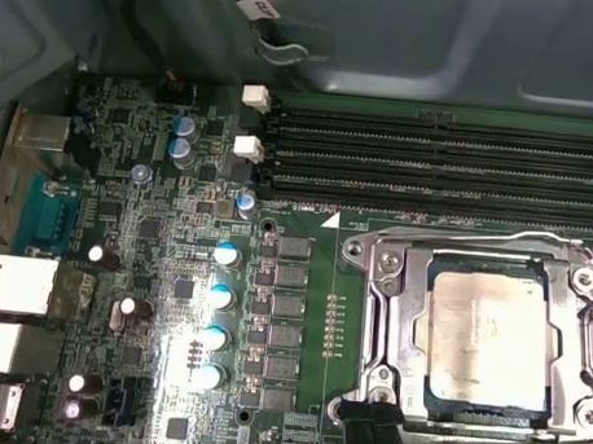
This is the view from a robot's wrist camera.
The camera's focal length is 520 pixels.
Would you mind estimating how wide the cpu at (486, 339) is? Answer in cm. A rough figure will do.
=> ~4 cm
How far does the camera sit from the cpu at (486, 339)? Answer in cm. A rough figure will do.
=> ~17 cm
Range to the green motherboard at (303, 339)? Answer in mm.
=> ~179 mm
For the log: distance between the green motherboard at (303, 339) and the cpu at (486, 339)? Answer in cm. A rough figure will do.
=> ~6 cm
